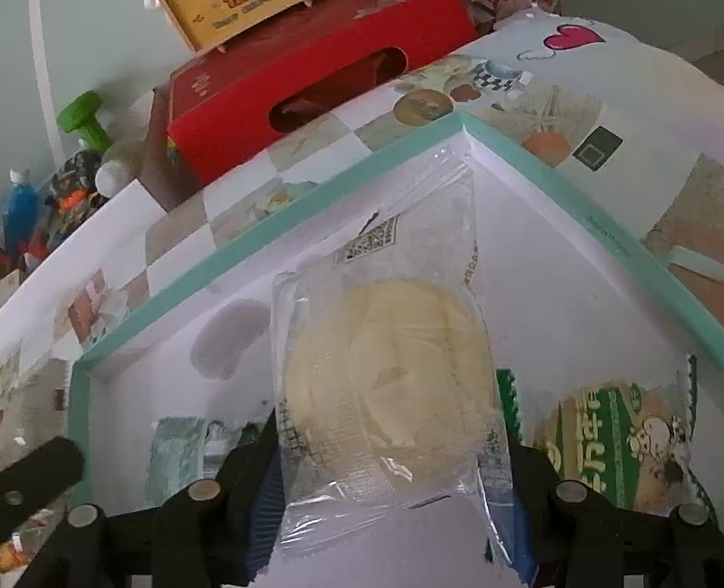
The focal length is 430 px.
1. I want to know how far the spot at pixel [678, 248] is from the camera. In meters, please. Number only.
0.146
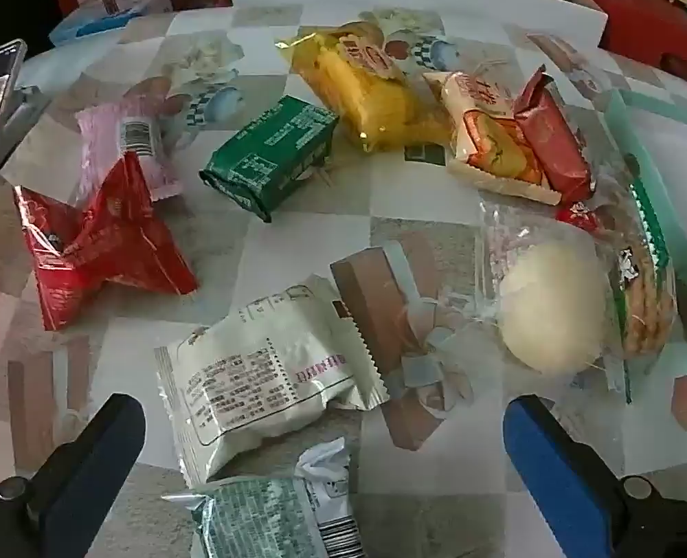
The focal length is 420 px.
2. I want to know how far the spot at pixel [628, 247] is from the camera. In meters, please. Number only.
0.140
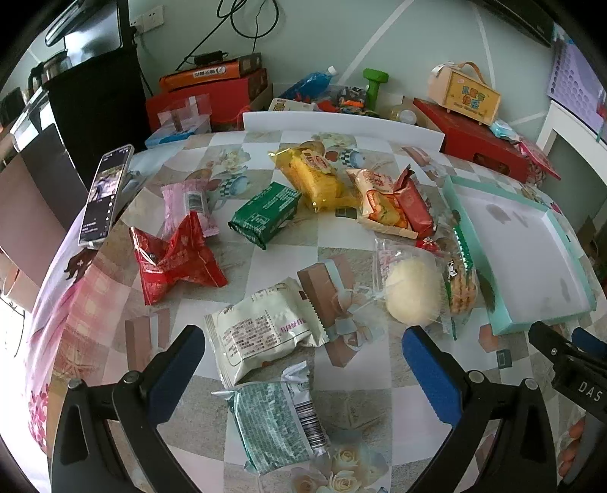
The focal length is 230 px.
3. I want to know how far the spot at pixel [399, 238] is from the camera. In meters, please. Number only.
0.234
